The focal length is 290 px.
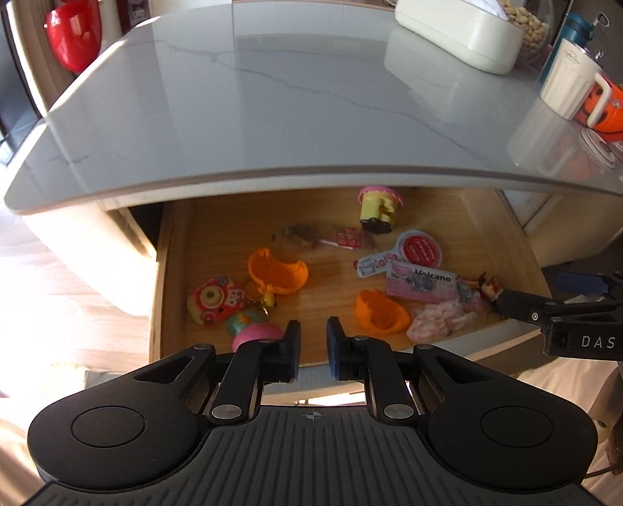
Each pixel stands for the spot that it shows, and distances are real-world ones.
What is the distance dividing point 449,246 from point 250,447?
14.20 inches

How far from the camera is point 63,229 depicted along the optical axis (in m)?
0.190

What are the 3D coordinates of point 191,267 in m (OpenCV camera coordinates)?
(-0.135, 0.010, 0.307)

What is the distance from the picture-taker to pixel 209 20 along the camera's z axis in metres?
0.363

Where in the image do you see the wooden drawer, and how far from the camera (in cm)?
(171, 273), 26.2 cm

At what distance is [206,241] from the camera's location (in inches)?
12.76

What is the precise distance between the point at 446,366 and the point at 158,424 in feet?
0.273

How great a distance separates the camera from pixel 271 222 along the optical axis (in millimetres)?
345

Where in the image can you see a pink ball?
(255,335)

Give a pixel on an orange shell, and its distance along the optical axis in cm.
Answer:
(278, 274), 30.6 cm

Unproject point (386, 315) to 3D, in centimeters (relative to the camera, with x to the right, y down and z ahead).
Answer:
(7.6, 5.9, 29.3)

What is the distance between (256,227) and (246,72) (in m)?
0.176

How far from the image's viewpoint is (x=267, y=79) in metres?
0.237

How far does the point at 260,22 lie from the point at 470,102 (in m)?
0.339

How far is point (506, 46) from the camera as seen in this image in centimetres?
28.1

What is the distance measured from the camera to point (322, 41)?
0.995 ft

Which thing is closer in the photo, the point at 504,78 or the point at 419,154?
the point at 419,154

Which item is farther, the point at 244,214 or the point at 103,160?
the point at 244,214

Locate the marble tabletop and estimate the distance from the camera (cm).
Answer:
(273, 97), 21.9 cm

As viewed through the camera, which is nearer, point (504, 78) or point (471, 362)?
point (471, 362)

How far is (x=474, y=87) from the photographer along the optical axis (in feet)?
0.940
